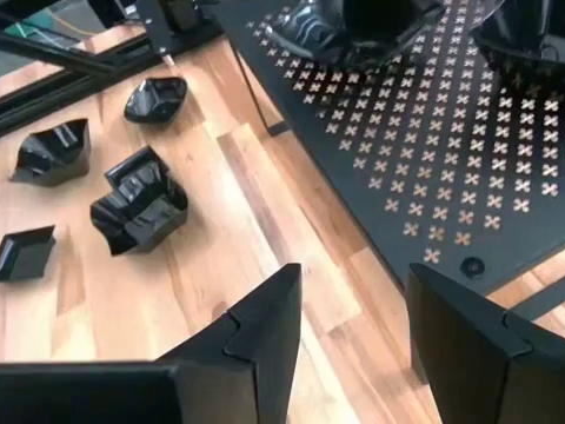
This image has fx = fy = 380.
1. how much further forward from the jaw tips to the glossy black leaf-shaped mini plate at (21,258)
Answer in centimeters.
26.4
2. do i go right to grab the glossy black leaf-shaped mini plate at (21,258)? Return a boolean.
false
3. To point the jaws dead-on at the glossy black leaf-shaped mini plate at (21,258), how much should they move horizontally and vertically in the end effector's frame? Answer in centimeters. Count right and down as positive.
[-33.4, 13.3]
